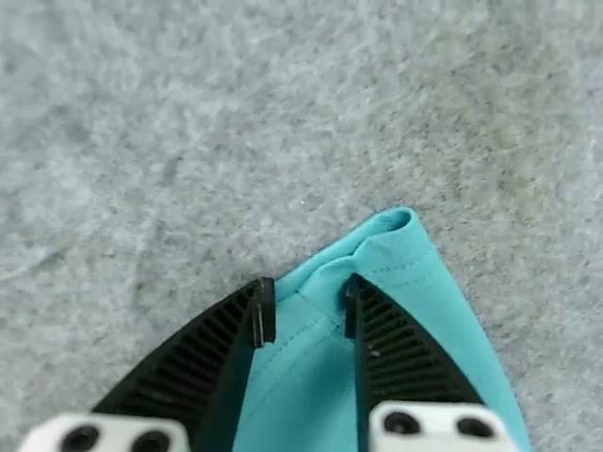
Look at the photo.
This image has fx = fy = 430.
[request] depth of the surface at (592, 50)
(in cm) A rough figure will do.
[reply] 12
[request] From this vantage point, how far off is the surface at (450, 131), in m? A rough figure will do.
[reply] 0.12
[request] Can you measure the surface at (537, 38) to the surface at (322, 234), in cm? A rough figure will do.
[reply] 8
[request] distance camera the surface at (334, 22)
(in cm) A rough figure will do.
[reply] 11
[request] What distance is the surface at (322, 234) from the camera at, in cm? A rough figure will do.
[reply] 12
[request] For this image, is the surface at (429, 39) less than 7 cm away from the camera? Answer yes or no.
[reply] no
